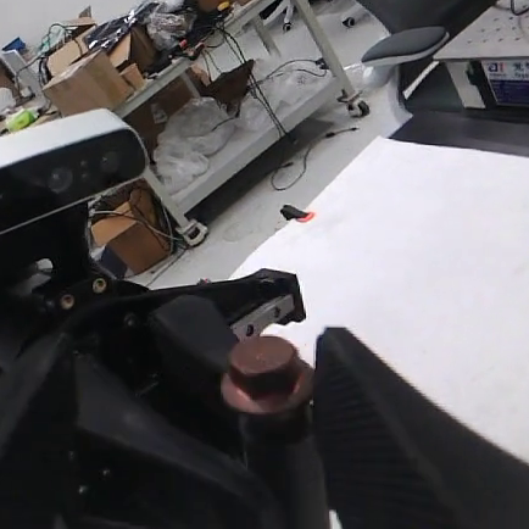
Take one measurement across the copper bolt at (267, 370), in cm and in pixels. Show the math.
Physical size ~ 1.7 cm
Edges: (267, 337), (267, 413)
Apparent size = 413 - 337 = 76 px
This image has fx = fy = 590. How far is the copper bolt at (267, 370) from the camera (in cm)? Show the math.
Distance = focal length * physical size / apparent size = 590 * 1.7 / 76 = 13.2 cm
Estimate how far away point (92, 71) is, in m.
2.66
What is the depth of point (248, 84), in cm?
341.0
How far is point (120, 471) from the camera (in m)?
0.16
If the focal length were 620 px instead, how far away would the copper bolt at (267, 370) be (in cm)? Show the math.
Distance = focal length * physical size / apparent size = 620 * 1.7 / 76 = 13.9 cm
